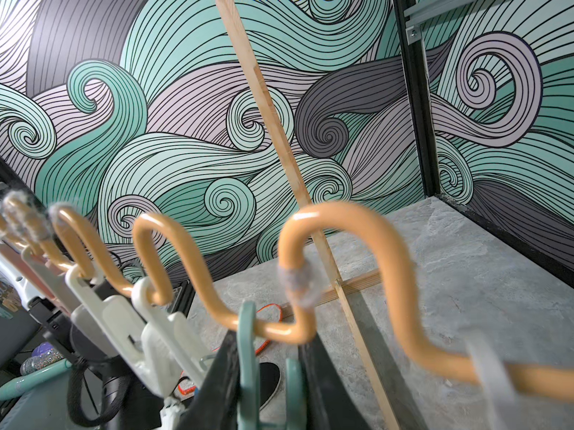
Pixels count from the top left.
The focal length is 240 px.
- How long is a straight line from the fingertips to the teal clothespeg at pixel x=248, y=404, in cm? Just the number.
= 3.0
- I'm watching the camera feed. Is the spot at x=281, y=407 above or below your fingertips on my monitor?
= below
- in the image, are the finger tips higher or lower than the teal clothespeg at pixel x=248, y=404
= higher
